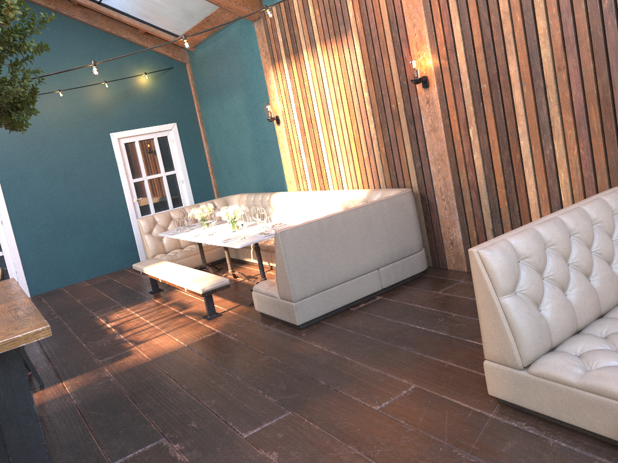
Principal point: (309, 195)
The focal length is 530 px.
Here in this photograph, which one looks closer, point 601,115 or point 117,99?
point 601,115

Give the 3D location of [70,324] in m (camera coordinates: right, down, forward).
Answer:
(-2.71, 1.46, 6.07)

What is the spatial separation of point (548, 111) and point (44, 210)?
23.6 ft

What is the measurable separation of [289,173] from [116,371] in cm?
372

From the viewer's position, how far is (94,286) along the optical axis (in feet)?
25.7

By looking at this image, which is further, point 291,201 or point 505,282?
point 291,201

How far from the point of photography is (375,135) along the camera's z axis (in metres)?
5.73

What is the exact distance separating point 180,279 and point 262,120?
3.08m

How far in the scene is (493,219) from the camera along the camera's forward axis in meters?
4.71

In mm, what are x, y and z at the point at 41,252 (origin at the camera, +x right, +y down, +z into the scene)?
(-4056, 863, 8110)

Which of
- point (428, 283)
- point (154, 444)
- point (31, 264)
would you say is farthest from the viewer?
point (31, 264)

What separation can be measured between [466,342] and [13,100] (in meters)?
3.29

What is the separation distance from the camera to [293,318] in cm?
445

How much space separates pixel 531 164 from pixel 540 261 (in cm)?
170

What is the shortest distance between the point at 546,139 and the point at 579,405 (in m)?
2.30

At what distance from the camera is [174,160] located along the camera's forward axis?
30.5 feet

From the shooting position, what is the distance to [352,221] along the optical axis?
15.6 ft

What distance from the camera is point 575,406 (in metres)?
2.41

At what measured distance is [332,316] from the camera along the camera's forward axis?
4627 mm

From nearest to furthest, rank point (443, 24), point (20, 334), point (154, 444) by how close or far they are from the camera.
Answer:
point (20, 334)
point (154, 444)
point (443, 24)

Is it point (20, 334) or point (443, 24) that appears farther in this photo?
point (443, 24)

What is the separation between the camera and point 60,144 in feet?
27.1

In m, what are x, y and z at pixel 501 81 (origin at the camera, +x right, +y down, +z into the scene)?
(1.56, -0.93, 4.33)
